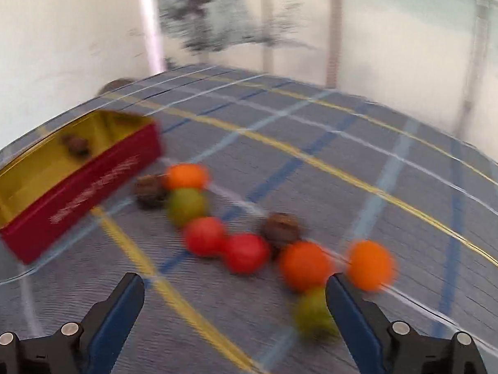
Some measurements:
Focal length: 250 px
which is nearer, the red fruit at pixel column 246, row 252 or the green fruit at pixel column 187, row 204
The red fruit.
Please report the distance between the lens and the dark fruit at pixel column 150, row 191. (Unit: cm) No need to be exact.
Approximately 24cm.
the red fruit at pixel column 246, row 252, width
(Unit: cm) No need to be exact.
Approximately 3cm.
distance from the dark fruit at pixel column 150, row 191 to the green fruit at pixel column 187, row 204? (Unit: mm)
Approximately 55mm.
